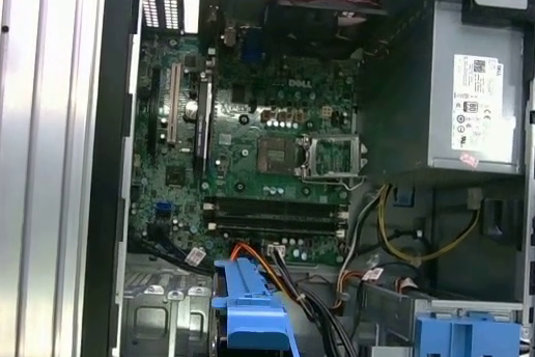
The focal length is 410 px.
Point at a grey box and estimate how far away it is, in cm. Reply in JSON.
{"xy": [407, 120], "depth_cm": 36.0}
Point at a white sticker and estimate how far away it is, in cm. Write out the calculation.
Pixel: (477, 74)
Edge pixels: (476, 151), (478, 57)
Apparent size = √((478 − 476)² + (151 − 57)²) = 94 px
True size ≈ 7.7 cm
Depth = focal length × true size / apparent size = 410 × 7.7 / 94 = 33.6 cm
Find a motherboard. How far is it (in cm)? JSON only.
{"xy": [247, 143], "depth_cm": 45.9}
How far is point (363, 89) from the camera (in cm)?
46.2
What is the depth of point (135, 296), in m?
0.307
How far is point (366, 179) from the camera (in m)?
0.443
